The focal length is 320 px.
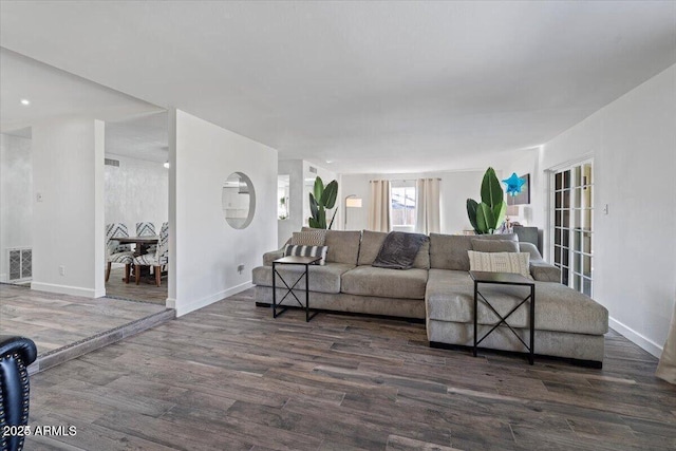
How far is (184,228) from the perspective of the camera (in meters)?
3.72

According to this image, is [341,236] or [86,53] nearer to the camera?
[86,53]

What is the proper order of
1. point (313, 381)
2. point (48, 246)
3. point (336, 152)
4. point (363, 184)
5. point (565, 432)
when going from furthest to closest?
point (363, 184)
point (336, 152)
point (48, 246)
point (313, 381)
point (565, 432)

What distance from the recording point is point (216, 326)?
3.33 m

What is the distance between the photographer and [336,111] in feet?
11.8

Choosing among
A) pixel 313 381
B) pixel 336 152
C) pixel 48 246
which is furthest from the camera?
pixel 336 152

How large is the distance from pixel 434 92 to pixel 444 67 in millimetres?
535

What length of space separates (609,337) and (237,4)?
13.5 ft

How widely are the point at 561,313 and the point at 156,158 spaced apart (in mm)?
7286

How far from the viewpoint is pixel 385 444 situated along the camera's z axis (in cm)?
163

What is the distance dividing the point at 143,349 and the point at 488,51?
3634mm

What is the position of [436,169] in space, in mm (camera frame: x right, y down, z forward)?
(2562, -1452, 8258)

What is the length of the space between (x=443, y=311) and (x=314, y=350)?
1.17 meters

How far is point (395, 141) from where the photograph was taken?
16.7ft

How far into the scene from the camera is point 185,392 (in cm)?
210

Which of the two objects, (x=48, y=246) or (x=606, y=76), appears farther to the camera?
(x=48, y=246)

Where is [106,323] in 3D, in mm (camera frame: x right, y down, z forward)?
(-2270, 962, 3117)

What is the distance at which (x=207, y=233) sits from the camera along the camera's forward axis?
413 centimetres

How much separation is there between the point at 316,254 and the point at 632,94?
11.8 ft

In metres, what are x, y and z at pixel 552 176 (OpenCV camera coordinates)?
(3.37, -0.76, 4.98)

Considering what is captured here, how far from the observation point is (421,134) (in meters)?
4.65

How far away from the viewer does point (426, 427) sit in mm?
1761
